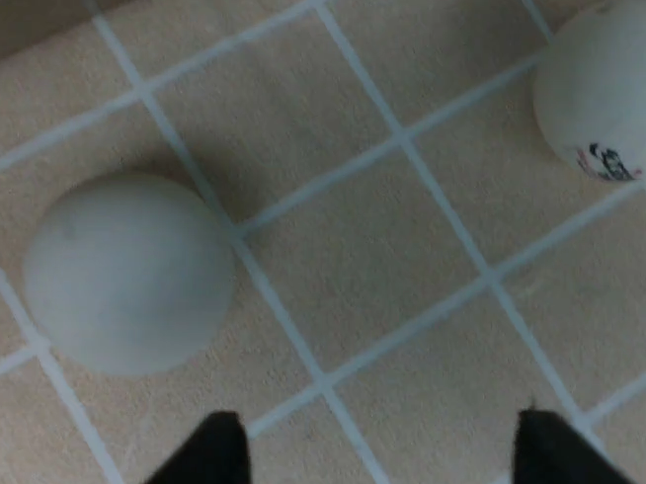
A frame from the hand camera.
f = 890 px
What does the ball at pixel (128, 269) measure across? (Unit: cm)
4
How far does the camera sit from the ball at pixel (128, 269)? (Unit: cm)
16
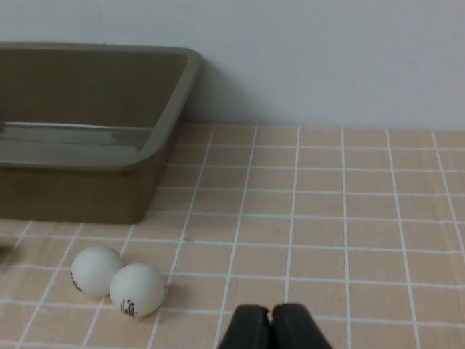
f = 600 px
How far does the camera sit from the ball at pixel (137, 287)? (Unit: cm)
44
